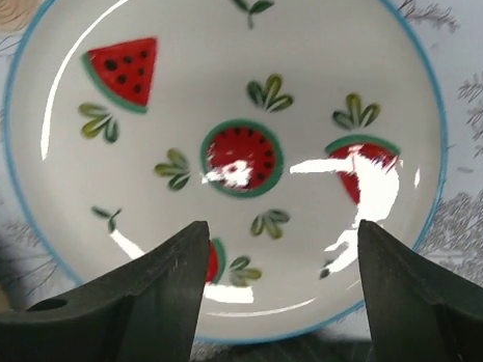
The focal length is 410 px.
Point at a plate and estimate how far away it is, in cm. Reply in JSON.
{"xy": [216, 76], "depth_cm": 19.1}
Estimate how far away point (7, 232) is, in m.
0.23
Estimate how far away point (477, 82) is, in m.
0.20
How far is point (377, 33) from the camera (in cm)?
18.5
